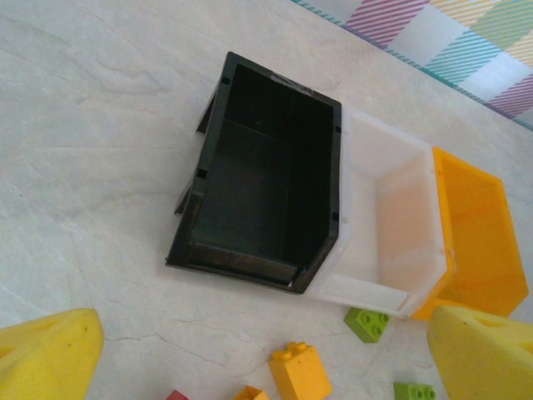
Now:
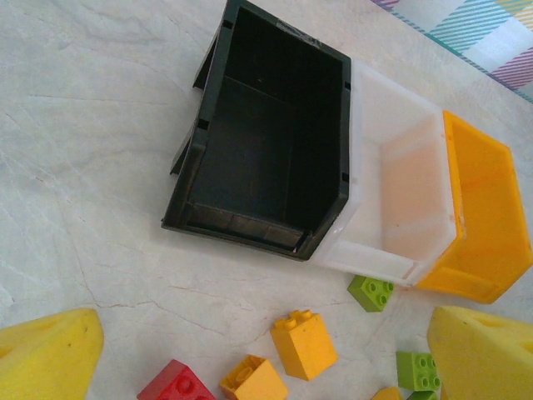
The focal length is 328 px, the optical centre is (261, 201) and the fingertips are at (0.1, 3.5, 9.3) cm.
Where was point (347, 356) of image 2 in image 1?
[344, 387]
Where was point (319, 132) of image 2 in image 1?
[313, 172]
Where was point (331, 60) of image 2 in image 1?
[322, 106]
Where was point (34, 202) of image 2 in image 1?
[52, 244]
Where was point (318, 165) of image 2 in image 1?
[311, 203]
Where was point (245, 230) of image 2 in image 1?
[243, 267]
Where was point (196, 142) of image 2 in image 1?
[196, 190]
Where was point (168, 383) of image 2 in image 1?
out of view
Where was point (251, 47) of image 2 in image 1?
[249, 96]
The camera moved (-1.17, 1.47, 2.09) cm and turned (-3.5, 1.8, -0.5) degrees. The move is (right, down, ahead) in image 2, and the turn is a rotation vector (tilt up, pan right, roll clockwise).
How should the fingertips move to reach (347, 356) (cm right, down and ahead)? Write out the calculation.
In image 1: (344, 387)
Lens distortion: small
Corrected for the turn = (344, 387) rotated by (3.5, -1.8, 0.5) degrees = (329, 361)
Shift in x = 329 - 347 = -18 px
Pixels from centre = 329 - 261 = 68 px
Depth = (focal length * move right - pixels from centre * move ahead) / shift = (328 * (-1.17) - 68 * 2.09) / (-18) = (-383.76 - 142.12) / (-18) = -525.88 / (-18) = 29.2 cm
Right of the camera = (x - centre x) * depth / focal length = (347 - 261) * 29.2 / 328 = 7.7 cm
Down from the camera = (y - centre y) * depth / focal length = (356 - 201) * 29.2 / 328 = 13.8 cm
From the fingertips = (right, down, depth) - fingertips = (7.7, 13.8, 29.2) - (0.1, 3.5, 9.3) = (7.6, 10.3, 19.9) cm
If I closed now, would that point be between the fingertips? no
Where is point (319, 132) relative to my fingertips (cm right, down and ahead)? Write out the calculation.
In image 1: (313, 172)
Lens distortion: small
Corrected for the turn = (313, 172) rotated by (3.5, -1.8, 0.5) degrees = (303, 152)
Shift in y = 152 - 132 = 20 px
Pixels from centre = 152 - 201 = -49 px
Depth = (focal length * move down - pixels from centre * move ahead) / shift = (328 * 1.47 - (-49) * 2.09) / 20 = (482.16 - (-102.41)) / 20 = 584.57 / 20 = 29.2 cm
Right of the camera = (x - centre x) * depth / focal length = (319 - 261) * 29.2 / 328 = 5.2 cm
Down from the camera = (y - centre y) * depth / focal length = (132 - 201) * 29.2 / 328 = -6.1 cm
From the fingertips = (right, down, depth) - fingertips = (5.2, -6.1, 29.2) - (0.1, 3.5, 9.3) = (5.1, -9.6, 19.9) cm
If I closed now, would that point be between the fingertips? no
